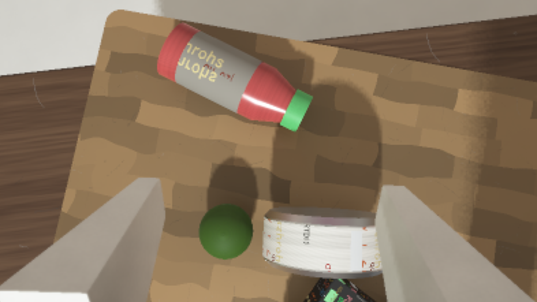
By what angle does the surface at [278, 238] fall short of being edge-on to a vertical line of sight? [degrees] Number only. 37
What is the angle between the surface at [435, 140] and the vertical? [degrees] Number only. 90
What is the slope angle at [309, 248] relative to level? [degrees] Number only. 20
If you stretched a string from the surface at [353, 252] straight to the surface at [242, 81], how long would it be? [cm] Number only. 13.6
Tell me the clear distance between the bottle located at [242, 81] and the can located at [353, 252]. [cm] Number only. 5.6
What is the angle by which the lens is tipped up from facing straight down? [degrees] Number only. 3
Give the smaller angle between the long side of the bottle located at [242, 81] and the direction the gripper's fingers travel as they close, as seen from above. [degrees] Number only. 25
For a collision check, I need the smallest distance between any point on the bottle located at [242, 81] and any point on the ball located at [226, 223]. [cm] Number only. 6.4
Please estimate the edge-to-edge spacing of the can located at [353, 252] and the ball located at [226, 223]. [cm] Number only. 1.1
